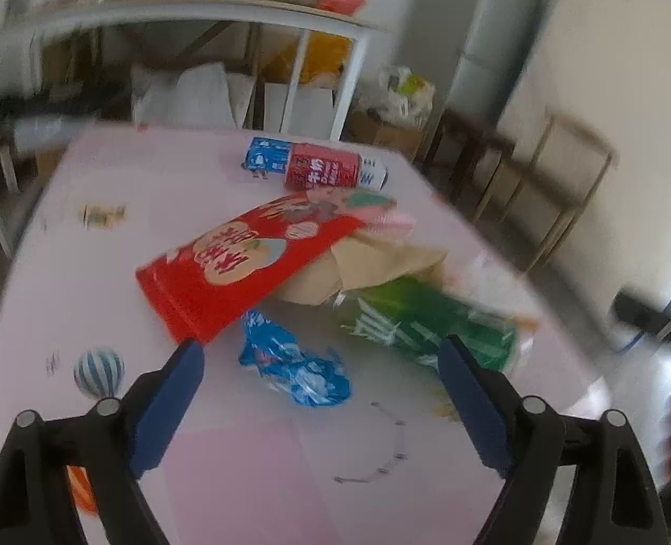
Q1. Which is the far one, the spot at pixel (156,450) or the spot at pixel (225,91)?
A1. spot at pixel (225,91)

Q2. Depth of the spot at pixel (575,345) from the viewer? Report lengths in cm. Digits only.
A2. 108.2

Q3. What's the distance to the spot at pixel (448,313) from the camera position? Report lengths in cm. Digits only.
A3. 23.5

Q4. Tell me the distance from the viewpoint to the spot at pixel (125,239). Report lengths in cm. Digits only.
A4. 28.2

